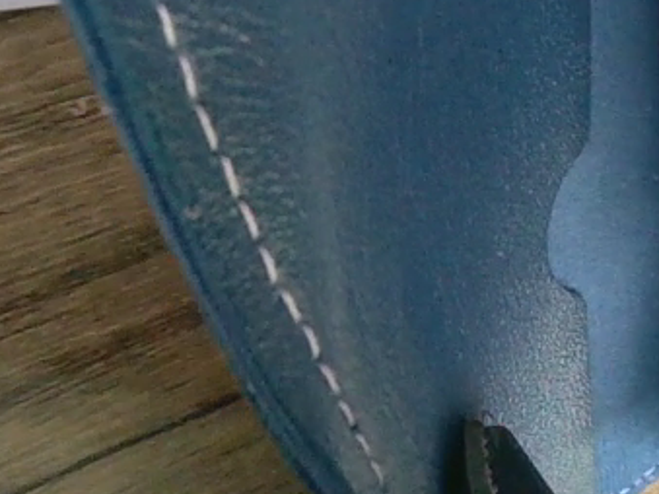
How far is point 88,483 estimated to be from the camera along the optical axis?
0.086m

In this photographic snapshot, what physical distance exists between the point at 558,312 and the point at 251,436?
1.60 inches

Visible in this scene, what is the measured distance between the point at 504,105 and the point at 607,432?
0.055 m

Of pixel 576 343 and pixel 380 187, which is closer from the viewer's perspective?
pixel 380 187

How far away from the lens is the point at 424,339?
0.084 metres

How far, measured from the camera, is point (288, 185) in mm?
67

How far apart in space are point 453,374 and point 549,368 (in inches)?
0.68

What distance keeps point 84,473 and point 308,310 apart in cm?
3.3

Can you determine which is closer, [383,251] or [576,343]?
[383,251]

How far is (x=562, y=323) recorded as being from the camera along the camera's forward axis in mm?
97

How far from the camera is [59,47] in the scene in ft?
0.227

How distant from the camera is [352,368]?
7.6 cm

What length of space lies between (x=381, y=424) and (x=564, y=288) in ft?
0.104

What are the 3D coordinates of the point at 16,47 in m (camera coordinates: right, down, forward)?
(-0.027, -0.017, 0.068)

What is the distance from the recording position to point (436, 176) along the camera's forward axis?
0.261 ft

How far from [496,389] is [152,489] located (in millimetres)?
41

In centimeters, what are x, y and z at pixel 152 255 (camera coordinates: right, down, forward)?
(-1.7, 0.1, 7.9)

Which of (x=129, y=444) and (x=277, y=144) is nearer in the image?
(x=277, y=144)

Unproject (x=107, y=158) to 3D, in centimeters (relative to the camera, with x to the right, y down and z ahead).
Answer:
(-2.0, -0.8, 7.4)

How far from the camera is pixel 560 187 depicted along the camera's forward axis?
0.089m

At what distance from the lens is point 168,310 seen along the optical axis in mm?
82
